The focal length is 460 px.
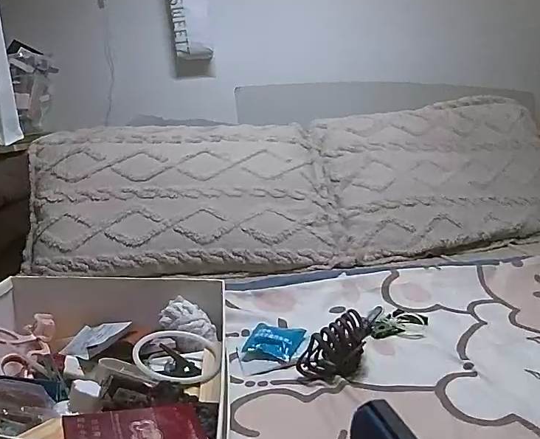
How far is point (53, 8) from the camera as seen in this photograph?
128.9 cm

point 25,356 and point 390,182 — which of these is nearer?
point 25,356

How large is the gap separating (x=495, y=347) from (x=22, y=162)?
977 mm

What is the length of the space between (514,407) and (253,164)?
73.1cm

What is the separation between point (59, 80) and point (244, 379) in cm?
125.9

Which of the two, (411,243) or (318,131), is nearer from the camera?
(411,243)

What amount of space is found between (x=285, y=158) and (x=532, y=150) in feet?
2.27

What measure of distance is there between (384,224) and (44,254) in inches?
28.28

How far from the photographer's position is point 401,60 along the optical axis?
145.4 centimetres

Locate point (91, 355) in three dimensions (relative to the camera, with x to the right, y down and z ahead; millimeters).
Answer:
(-160, 124, 377)

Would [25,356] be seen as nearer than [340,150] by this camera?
Yes

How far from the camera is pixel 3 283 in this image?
17.78 inches

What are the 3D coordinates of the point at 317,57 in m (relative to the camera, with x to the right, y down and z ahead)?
(0.175, -0.526, 1.424)

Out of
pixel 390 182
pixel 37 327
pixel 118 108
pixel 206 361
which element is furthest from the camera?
pixel 118 108

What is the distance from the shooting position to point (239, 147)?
1.00 metres

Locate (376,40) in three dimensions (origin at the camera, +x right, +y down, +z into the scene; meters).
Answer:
(0.385, -0.603, 1.432)

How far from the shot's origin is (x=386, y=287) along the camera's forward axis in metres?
0.68

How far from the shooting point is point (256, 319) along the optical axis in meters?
0.63

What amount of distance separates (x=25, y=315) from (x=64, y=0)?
1244 mm

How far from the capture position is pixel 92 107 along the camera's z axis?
1.38 meters

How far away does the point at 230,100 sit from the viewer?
142.2 cm

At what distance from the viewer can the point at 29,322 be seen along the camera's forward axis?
0.47 meters

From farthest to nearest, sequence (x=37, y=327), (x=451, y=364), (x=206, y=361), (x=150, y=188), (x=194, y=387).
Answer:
(x=150, y=188)
(x=451, y=364)
(x=37, y=327)
(x=206, y=361)
(x=194, y=387)
